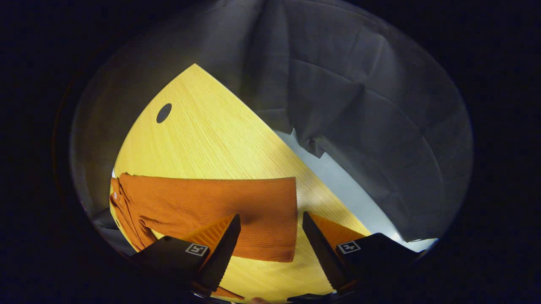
Prompt: How far away from the viewer does point (364, 148) sit? Roughly is fine.
Response: 41 cm.

Prompt: Given 7.5 cm, is point (200, 190) nearer the camera than that? Write 1 for yes and 0 for no.
Response: 0

Prompt: How far does point (318, 137) lie from the point of view of this shot? Roughly is fine.
Response: 54 cm.

Prompt: Say whether point (250, 86) is located less than 67 cm from the camera that shot this. Write 1 for yes and 0 for no.
Response: 1

Prompt: How far apart, point to point, are point (200, 190) and point (385, 169)? Roughly is fine.
Response: 58 cm.

